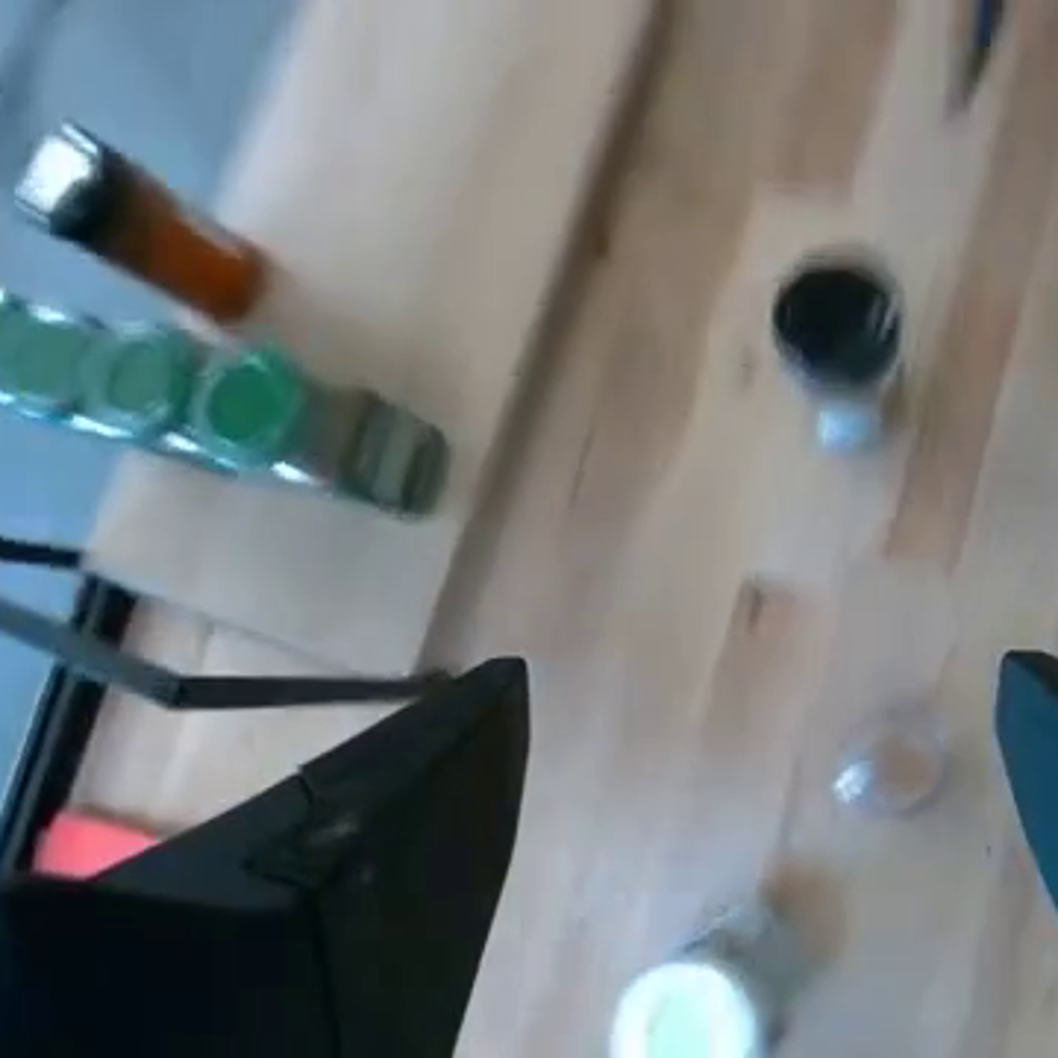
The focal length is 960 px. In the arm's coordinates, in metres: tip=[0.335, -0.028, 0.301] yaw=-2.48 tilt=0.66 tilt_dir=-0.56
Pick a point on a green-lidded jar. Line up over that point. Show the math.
Green-lidded jar: at (142, 371)
Going straight down, the gripper lands at: (886, 772)
Gap right in the image ≈ -0.245 m
Gap up in the image ≈ 0.138 m
Image right, in the arm's axes = (cos(yaw), sin(yaw)) = (cos(-2.48), sin(-2.48)) = (-0.789, -0.614)
Image up, in the arm's axes = (-sin(yaw), cos(yaw)) = (0.614, -0.789)
Move = gap right · image right + gap up · image up = -0.245 · (-0.789, -0.614) + 0.138 · (0.614, -0.789) = (0.278, 0.042) m
Goal = tip + move = (0.335, -0.028) + (0.278, 0.042) = (0.613, 0.014) m
Length of the move = √(0.278² + 0.042²) = 0.281 m
Lined up before moving (within 0.02 m)? 0.281 ≥ 0.02, so no
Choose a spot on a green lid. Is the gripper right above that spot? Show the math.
Green lid: at (254, 392)
Going straight down, the gripper lands at: (886, 772)
Gap right in the image ≈ -0.197 m
Gap up in the image ≈ 0.124 m
Image right, in the arm's axes = (cos(yaw), sin(yaw)) = (cos(-2.48), sin(-2.48)) = (-0.789, -0.614)
Image up, in the arm's axes = (-sin(yaw), cos(yaw)) = (0.614, -0.789)
Move = gap right · image right + gap up · image up = -0.197 · (-0.789, -0.614) + 0.124 · (0.614, -0.789) = (0.232, 0.023) m
Goal = tip + move = (0.335, -0.028) + (0.232, 0.023) = (0.567, -0.005) m
Length of the move = √(0.232² + 0.023²) = 0.233 m
Lined up (within 0.02 m)? 0.233 ≥ 0.02, so no
